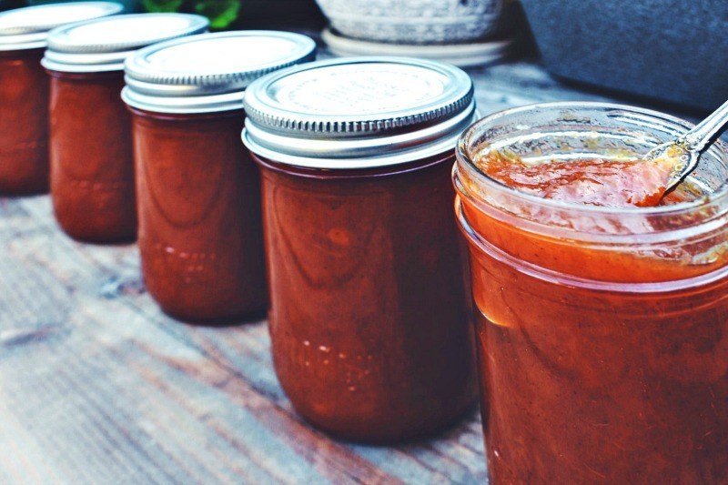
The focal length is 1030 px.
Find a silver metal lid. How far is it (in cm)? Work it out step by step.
Pixel: (358, 112)
Opposite edges: (246, 121), (473, 103)
Apparent span = √((473 - 246)² + (121 - 103)²) = 228 px
True span ≈ 6.8 cm
Depth = focal length × true span / apparent span = 1030 × 6.8 / 228 = 30.7 cm
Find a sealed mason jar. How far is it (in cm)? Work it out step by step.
Pixel: (366, 243)
Opposite edges: (349, 60), (382, 439)
Apparent span = √((382 - 349)² + (439 - 60)²) = 380 px
True span ≈ 11.6 cm
Depth = focal length × true span / apparent span = 1030 × 11.6 / 380 = 31.4 cm
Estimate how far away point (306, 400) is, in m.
0.33
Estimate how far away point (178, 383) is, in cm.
36.6
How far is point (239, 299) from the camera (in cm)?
39.3
